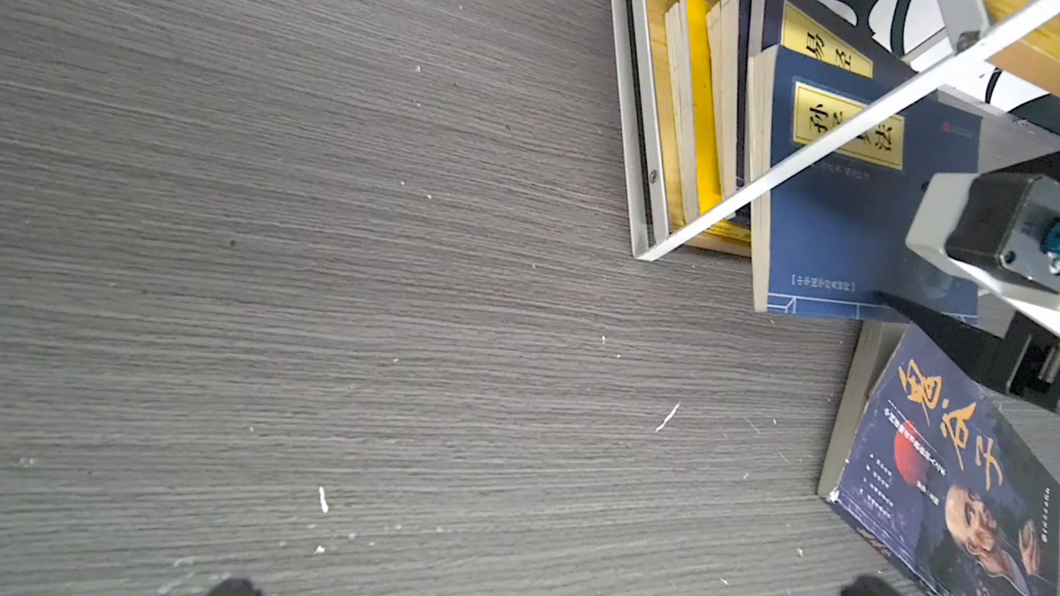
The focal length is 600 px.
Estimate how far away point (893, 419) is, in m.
0.404
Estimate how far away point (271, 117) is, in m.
0.292
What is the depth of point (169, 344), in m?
0.244
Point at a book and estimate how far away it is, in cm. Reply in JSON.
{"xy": [938, 481], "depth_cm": 40.9}
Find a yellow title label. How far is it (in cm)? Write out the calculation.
Location: (807, 38)
Edge pixels: (783, 22), (861, 75)
Apparent size = sqrt((861 - 783)^2 + (75 - 22)^2) = 94 px
Physical size ≈ 5.9 cm
Distance = focal length * physical size / apparent size = 600 * 5.9 / 94 = 37.7 cm
